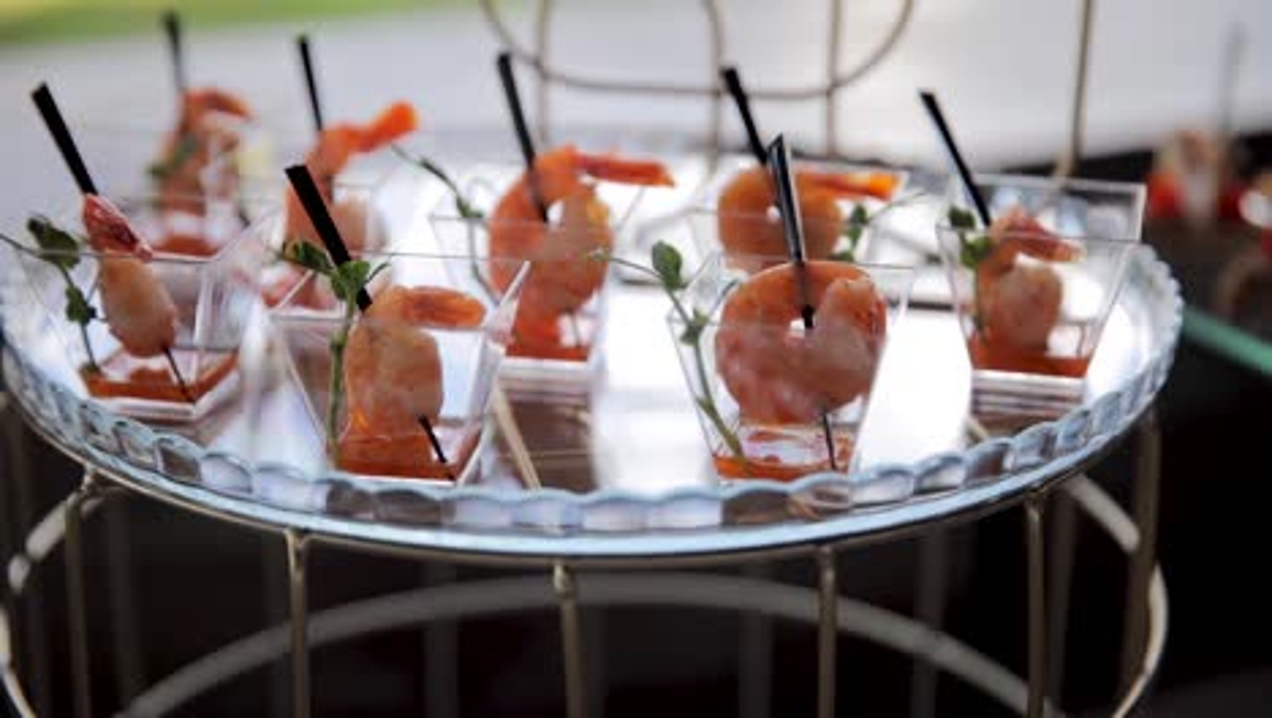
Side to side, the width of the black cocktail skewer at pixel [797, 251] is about 0.004 m.
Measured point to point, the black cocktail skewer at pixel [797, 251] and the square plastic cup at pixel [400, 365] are 0.107 m apart.
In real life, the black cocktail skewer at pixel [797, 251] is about 0.089 m long.
